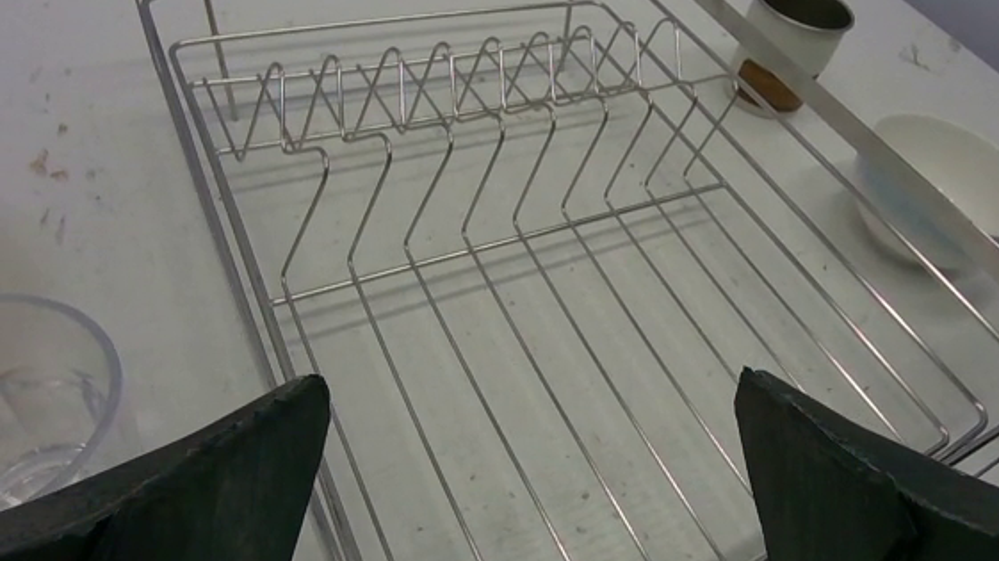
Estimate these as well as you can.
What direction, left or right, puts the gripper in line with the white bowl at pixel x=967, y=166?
right
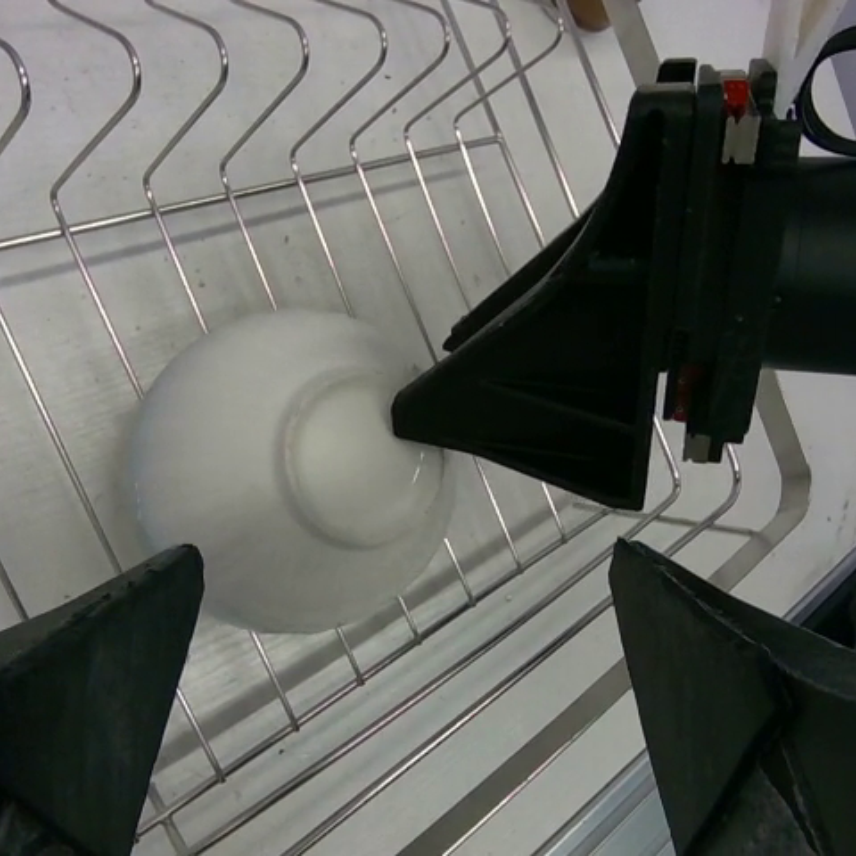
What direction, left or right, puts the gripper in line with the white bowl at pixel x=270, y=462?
left
